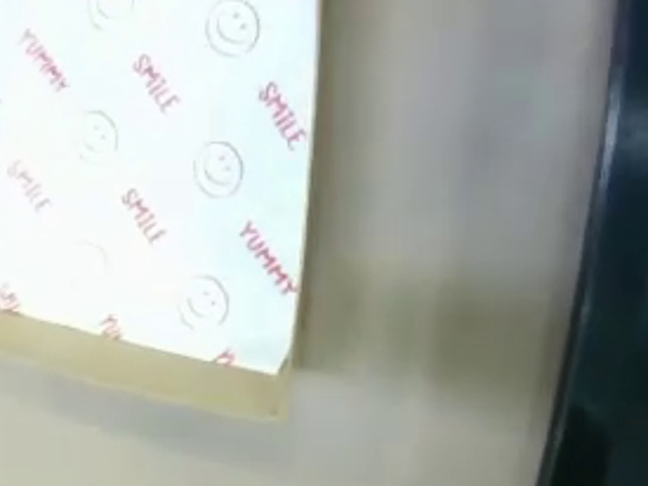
(1) Estimate how far from the lens the spot at pixel (293,53) is. Roughly is fine.
Solution: 25 centimetres
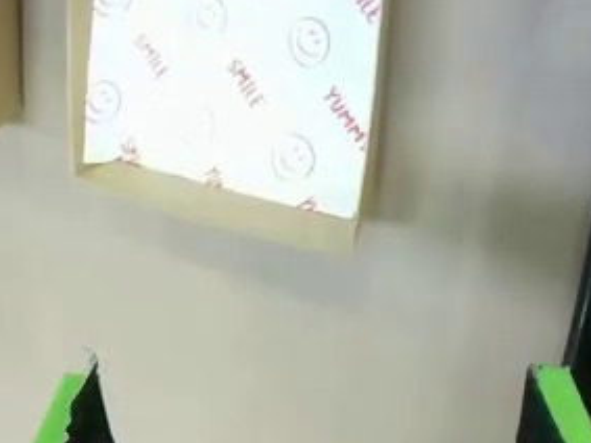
(2) Estimate how far from the lens the spot at pixel (13,92) is. Roughly is fine.
Solution: 35 centimetres
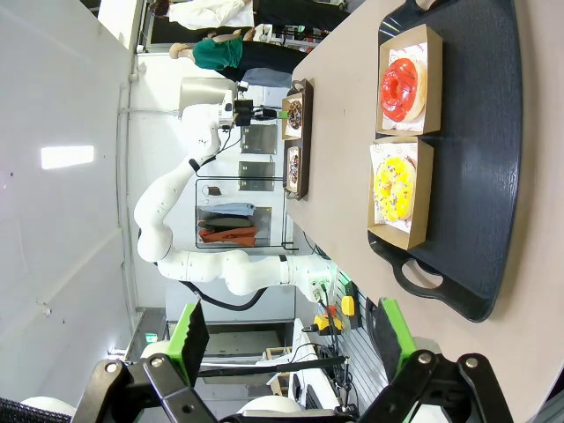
(3) Estimate how far from the lens the spot at pixel (348,324) is. Roughly is fine.
Solution: 99 centimetres
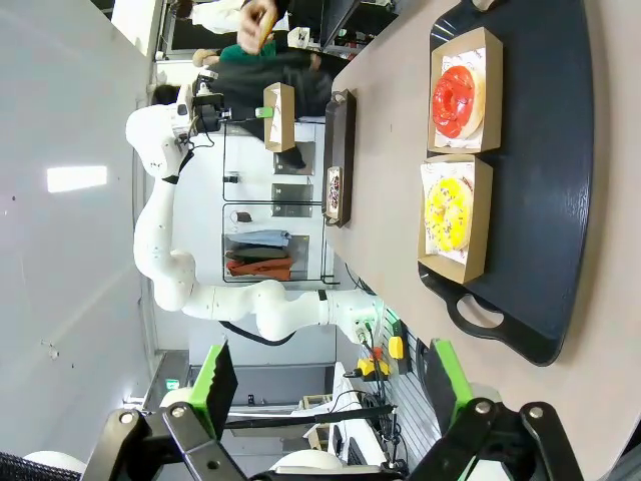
(4) Estimate how far from the lens the spot at pixel (255,141) is. Roughly is fine.
Solution: 422 centimetres
